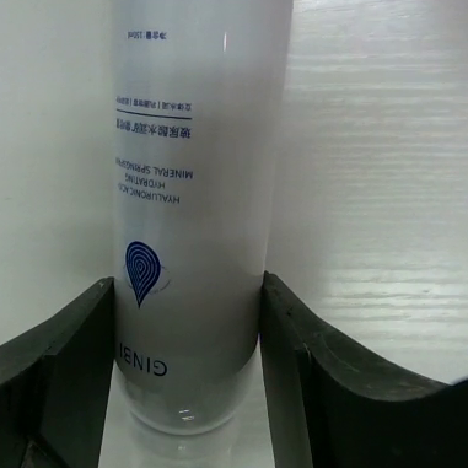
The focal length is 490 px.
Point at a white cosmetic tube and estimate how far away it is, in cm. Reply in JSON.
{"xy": [192, 159], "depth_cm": 10.9}
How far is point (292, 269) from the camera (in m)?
0.163
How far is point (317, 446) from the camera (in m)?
0.070
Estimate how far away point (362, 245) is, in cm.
15.8
